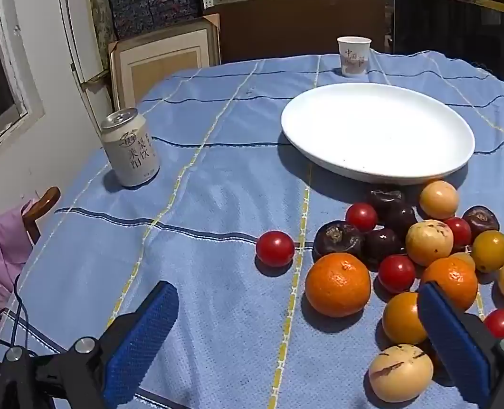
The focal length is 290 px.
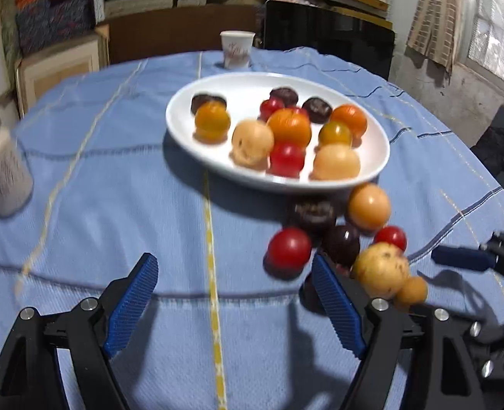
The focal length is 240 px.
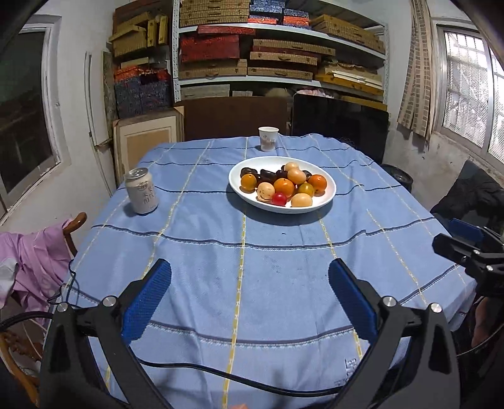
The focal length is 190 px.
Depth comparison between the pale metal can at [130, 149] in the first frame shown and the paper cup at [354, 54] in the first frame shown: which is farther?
The paper cup.
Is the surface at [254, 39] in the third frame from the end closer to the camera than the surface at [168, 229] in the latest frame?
No.
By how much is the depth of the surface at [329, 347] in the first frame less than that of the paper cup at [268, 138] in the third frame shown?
47.6 centimeters.
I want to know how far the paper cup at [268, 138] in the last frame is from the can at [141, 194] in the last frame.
~47.3 centimeters.
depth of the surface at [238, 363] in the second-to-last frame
~11.5 centimeters.
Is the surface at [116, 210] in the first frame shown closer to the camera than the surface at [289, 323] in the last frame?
No.
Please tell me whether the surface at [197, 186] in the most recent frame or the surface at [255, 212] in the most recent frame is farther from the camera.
The surface at [197, 186] in the most recent frame.
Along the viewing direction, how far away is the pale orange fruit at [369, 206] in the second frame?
~17.6 centimeters.
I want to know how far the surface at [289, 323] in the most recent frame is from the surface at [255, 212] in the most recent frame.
~23.7 centimeters.
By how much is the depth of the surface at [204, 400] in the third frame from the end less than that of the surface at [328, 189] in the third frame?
27.3 centimeters.
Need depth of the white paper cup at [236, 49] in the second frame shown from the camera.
~41.1 centimeters.
